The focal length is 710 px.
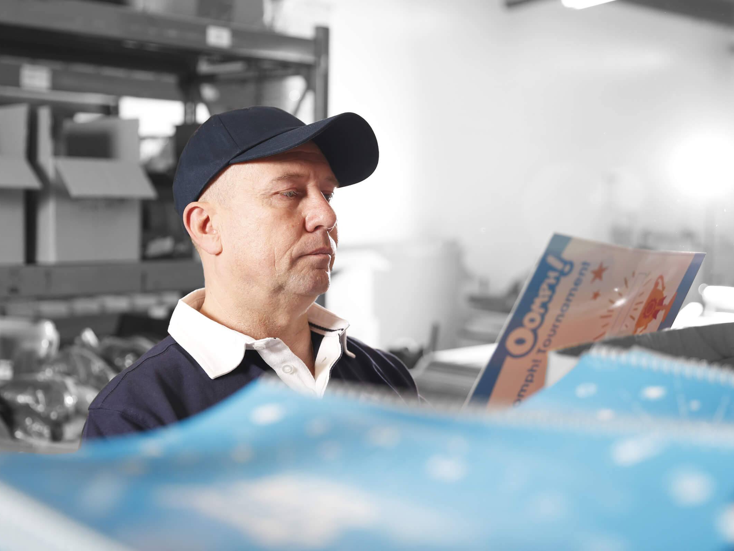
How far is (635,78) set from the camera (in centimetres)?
376

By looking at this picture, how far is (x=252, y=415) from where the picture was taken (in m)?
0.24

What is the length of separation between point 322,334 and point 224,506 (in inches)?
43.3

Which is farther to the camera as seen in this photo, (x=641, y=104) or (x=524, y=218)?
(x=524, y=218)

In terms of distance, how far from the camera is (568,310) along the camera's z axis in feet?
2.24

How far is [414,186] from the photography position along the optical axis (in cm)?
443

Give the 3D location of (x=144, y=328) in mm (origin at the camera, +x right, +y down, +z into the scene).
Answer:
(-798, 190, 2561)

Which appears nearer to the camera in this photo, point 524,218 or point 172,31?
point 172,31

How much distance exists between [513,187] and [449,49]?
95cm

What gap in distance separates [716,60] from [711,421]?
331 cm

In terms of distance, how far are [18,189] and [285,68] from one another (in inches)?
41.8

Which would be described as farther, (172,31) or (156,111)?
(156,111)

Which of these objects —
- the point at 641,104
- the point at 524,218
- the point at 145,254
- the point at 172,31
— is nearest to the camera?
the point at 172,31

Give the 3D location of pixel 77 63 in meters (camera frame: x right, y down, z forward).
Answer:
(-1.03, -0.75, 2.55)

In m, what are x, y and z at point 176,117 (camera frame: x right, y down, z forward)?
(-0.74, -0.62, 2.79)

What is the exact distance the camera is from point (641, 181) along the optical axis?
3.65 metres

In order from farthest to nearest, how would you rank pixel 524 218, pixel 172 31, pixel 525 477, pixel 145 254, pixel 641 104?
1. pixel 524 218
2. pixel 641 104
3. pixel 145 254
4. pixel 172 31
5. pixel 525 477

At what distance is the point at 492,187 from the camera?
14.3 ft

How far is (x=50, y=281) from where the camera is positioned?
79.0 inches

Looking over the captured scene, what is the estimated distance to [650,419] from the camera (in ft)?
0.78

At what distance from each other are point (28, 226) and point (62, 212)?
145 millimetres

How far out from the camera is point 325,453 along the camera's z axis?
22 centimetres

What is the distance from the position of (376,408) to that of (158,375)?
0.88 metres
